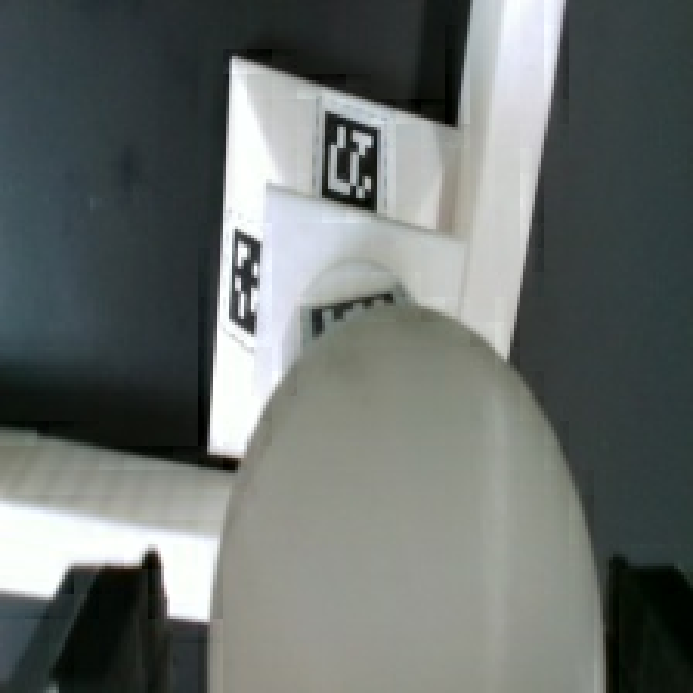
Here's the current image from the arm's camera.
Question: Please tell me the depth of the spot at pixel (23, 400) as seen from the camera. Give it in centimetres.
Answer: 18.8 cm

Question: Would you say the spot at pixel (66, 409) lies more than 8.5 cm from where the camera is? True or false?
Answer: true

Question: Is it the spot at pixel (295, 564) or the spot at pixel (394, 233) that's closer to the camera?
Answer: the spot at pixel (295, 564)

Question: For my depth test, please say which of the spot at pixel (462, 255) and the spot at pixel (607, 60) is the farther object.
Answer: the spot at pixel (607, 60)

